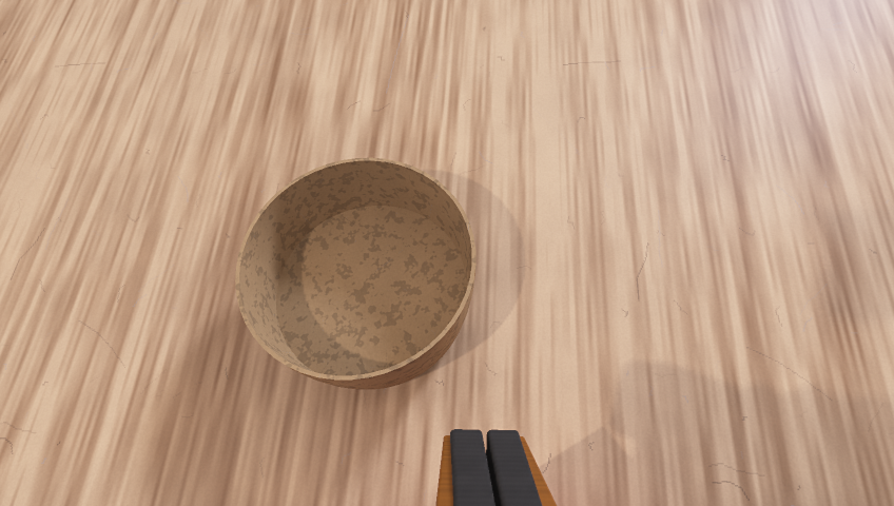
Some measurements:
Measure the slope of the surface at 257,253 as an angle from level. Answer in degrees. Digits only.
86
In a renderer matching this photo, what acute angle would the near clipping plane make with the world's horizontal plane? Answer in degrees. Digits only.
25
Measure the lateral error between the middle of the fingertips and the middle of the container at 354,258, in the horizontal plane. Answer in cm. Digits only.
8.8
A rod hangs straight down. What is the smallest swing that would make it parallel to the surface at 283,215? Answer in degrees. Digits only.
4
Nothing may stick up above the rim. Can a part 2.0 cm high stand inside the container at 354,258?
yes
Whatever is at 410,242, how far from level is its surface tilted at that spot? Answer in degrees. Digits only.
0
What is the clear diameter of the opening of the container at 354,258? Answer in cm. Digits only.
8.3
